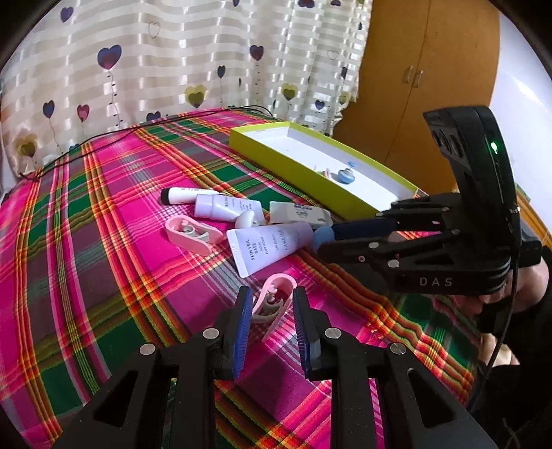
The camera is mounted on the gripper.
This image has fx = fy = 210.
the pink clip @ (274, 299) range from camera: 0.148 meters.
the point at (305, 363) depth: 0.071 meters.
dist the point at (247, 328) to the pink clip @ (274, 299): 0.049 meters.
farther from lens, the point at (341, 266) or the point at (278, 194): The point at (278, 194).
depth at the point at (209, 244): 0.179 meters.
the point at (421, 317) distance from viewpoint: 0.153 meters.
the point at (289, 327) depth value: 0.139 meters.
